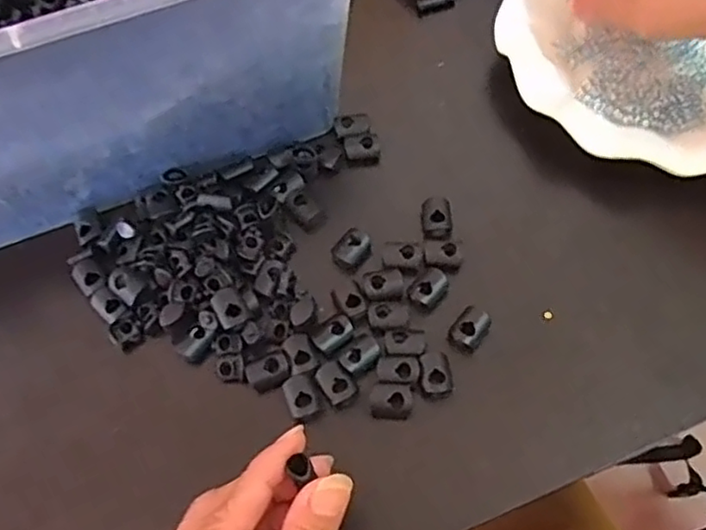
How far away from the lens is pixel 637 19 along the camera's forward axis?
0.341 metres

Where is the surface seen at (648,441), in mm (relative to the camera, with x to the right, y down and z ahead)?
(138, 82, 308)

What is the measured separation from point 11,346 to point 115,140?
13.3 cm

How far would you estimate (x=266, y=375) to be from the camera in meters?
0.322

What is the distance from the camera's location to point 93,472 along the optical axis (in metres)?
0.325

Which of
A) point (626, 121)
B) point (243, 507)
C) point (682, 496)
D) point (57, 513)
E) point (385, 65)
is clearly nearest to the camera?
point (243, 507)

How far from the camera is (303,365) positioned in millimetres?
325

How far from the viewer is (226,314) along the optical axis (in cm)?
32.7

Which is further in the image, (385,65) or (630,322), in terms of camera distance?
(385,65)

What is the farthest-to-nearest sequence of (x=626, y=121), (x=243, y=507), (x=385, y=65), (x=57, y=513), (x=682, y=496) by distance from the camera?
(x=682, y=496)
(x=385, y=65)
(x=626, y=121)
(x=57, y=513)
(x=243, y=507)

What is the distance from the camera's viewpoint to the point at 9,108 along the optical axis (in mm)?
279

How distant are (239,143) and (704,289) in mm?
258

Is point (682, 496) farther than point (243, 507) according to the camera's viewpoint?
Yes

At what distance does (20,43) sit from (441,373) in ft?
0.727

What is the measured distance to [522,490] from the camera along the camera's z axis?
309mm

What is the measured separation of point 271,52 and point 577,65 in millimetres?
191

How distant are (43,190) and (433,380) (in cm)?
21.5

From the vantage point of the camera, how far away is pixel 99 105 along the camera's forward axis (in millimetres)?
302

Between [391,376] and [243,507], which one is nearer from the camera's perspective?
[243,507]

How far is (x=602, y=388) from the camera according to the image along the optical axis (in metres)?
0.321

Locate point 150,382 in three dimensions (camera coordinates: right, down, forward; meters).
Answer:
(-0.103, 0.060, 0.343)

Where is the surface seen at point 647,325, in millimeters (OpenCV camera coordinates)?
(150, 31, 336)

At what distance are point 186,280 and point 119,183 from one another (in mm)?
68
